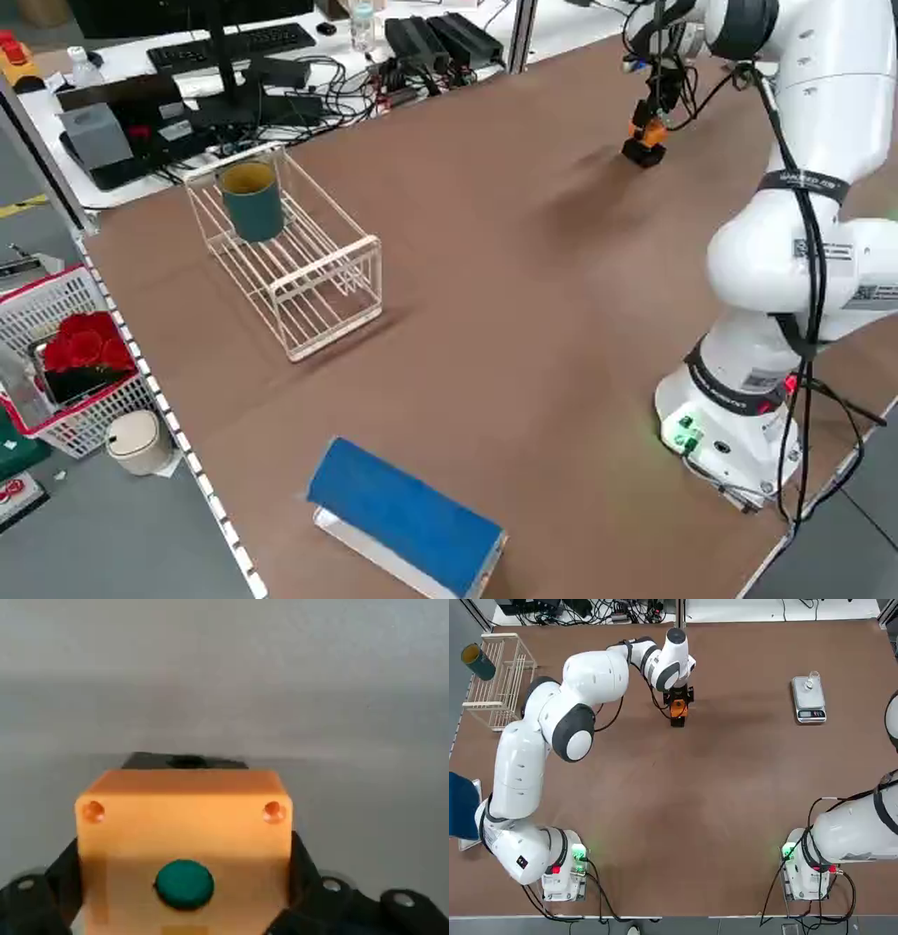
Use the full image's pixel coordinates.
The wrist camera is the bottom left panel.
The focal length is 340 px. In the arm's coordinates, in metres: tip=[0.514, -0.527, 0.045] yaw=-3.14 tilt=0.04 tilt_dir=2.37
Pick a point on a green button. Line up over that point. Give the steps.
Green button: at (184, 882)
Going straight down, the gripper lands at: (191, 839)
Error right in the picture ≈ -0.001 m
Error up in the picture ≈ 0.000 m
Picture right, in the arm's axes = (cos(yaw), sin(yaw)) = (cos(-3.14), sin(-3.14)) = (-1.000, -0.002)
Picture up, in the arm's axes = (-sin(yaw), cos(yaw)) = (0.002, -1.000)
Move = error right * picture right + error up * picture up = -0.001 * (-1.000, -0.002) + 0.000 * (0.002, -1.000) = (0.001, 0.000) m
New position = tip + move = (0.514, -0.527) + (0.001, 0.000) = (0.515, -0.527) m
Distance to move = sqrt(0.001^2 + 0.000^2) = 0.001 m
Already lined up (within 0.02 m)? 0.001 < 0.02, so yes
